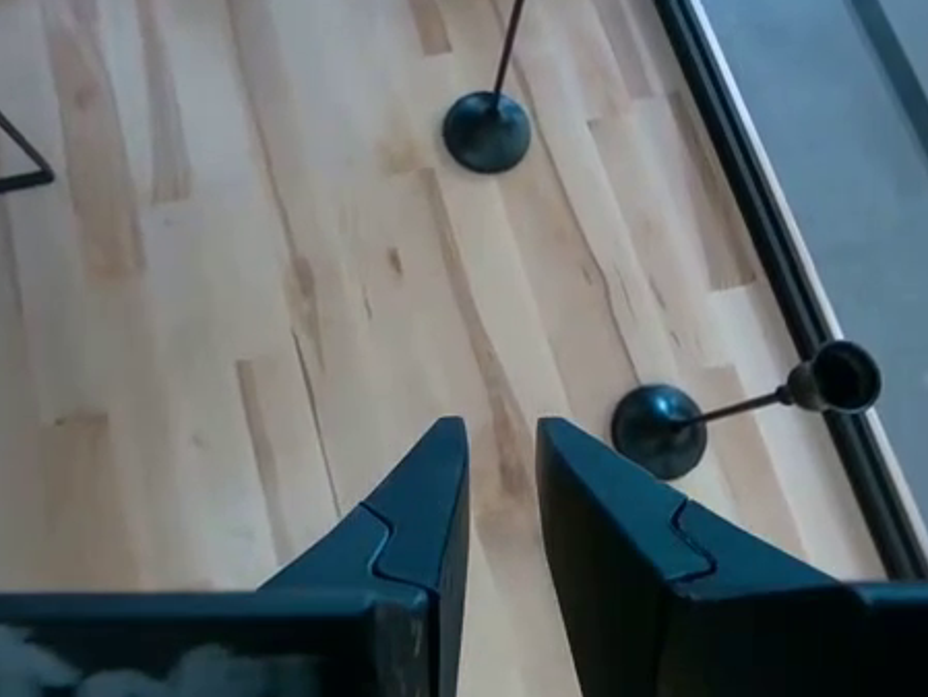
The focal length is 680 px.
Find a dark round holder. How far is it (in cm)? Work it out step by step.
Location: (488, 127)
Edges: (443, 132), (530, 132)
Size in pixels = 530 - 443 = 87 px
Real size ≈ 6.7 cm
Distance = focal length × real size / size in pixels = 680 × 6.7 / 87 = 52.4 cm
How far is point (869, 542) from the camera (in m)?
0.476
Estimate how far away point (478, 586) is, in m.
0.445
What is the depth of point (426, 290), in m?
0.494
